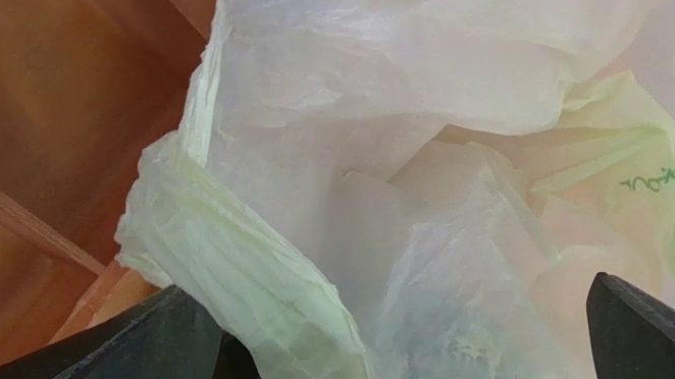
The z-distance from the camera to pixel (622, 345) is 5 inches.
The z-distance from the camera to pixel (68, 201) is 10 inches.
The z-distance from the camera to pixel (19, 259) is 9 inches.
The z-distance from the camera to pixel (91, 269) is 8 inches.
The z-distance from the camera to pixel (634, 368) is 4 inches.
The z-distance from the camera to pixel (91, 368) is 4 inches.
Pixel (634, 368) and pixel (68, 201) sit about 8 inches from each other.
